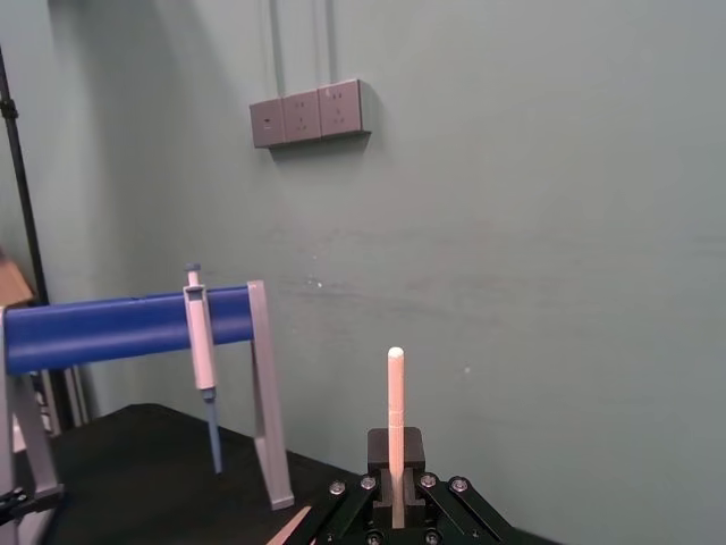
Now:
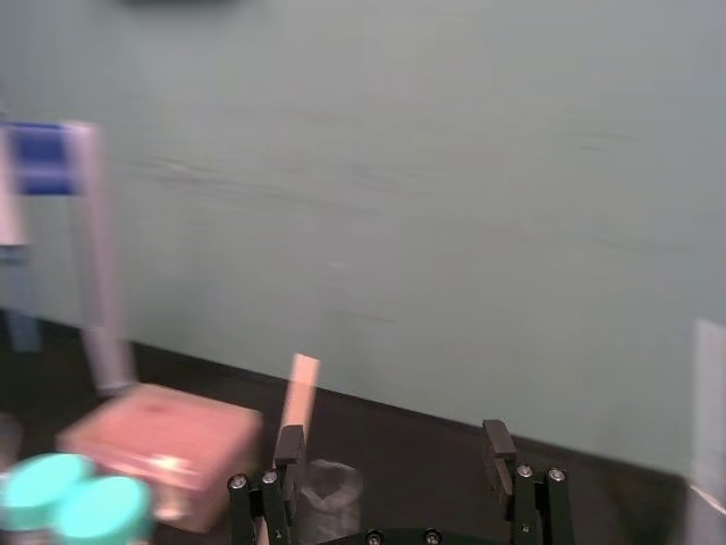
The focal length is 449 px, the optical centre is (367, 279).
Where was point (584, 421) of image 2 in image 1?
out of view
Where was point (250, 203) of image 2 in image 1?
[380, 313]
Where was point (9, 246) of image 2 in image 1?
[210, 388]
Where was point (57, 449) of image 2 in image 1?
out of view
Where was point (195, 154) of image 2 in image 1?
[331, 273]
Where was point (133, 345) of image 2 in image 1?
[287, 457]
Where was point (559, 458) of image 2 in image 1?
out of view
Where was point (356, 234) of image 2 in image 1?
[482, 338]
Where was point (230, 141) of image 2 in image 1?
[361, 260]
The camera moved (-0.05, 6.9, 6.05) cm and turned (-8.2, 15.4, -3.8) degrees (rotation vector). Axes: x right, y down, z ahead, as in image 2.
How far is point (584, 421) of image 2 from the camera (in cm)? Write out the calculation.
Same point in image 1: out of view, so can't triangulate
Estimated depth ≈ 71.3 cm
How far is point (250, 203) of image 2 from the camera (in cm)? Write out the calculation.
Same point in image 1: (380, 313)
Lens distortion: small
Without the rotation = (380, 313) rotated by (8.2, -15.4, 3.8) degrees = (257, 245)
Shift in y = 245 − 203 = 42 px
Pixels from centre = 245 − 279 = -34 px
Depth = (focal length × move down − pixels from centre × move ahead) ÷ shift = (449 × 6.9 − (-34) × 6.05) ÷ 42 = (3098.1 − (-205.7)) ÷ 42 = 3303.8 ÷ 42 = 78.7 cm
